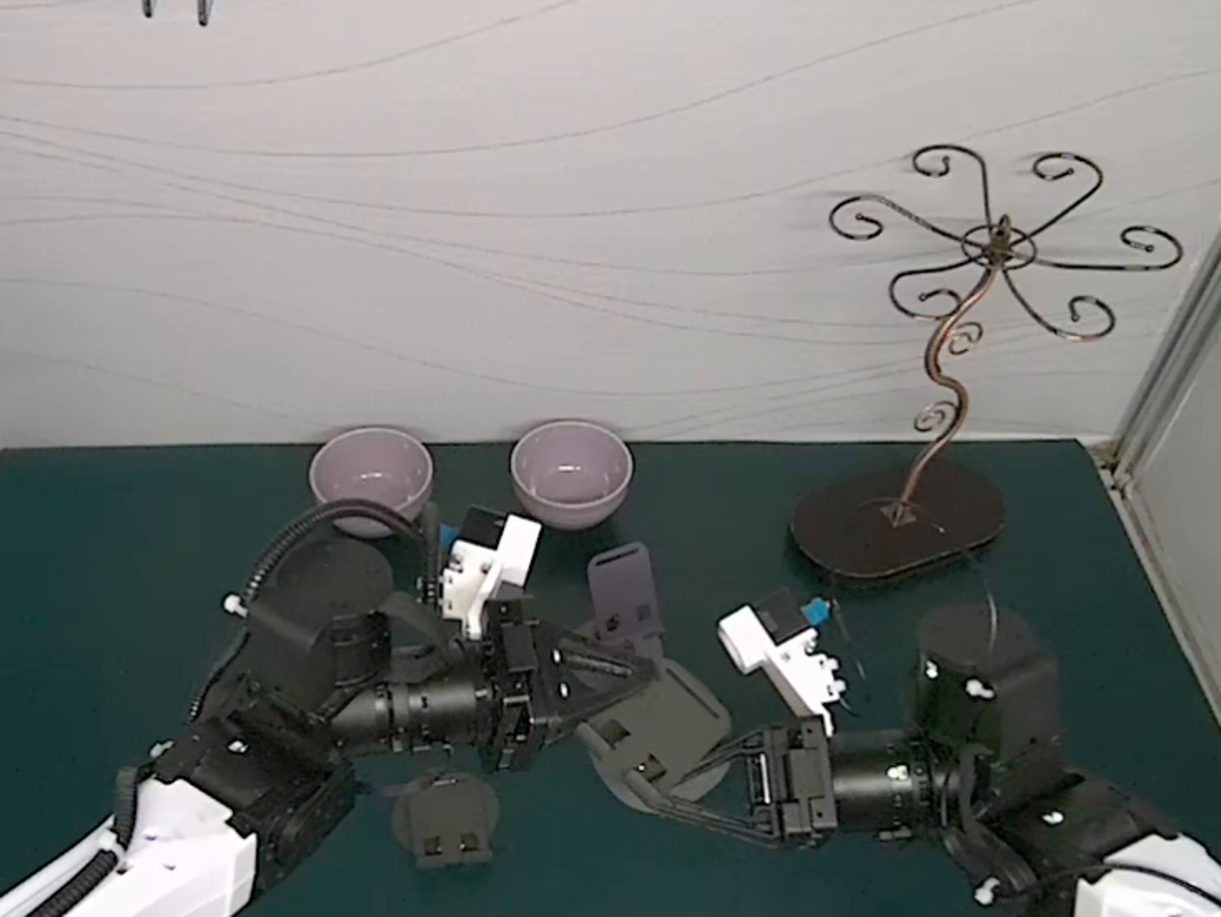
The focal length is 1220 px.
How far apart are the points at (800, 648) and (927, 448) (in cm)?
47.3
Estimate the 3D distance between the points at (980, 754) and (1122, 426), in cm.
77.2
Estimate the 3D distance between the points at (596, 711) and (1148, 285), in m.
0.576
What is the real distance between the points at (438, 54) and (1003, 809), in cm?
68.9
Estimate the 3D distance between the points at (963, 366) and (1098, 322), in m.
0.161
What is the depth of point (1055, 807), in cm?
62.8
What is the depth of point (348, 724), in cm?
64.0
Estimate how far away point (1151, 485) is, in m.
1.270
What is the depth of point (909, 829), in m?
0.681
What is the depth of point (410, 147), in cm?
100.7
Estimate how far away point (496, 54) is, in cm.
94.6
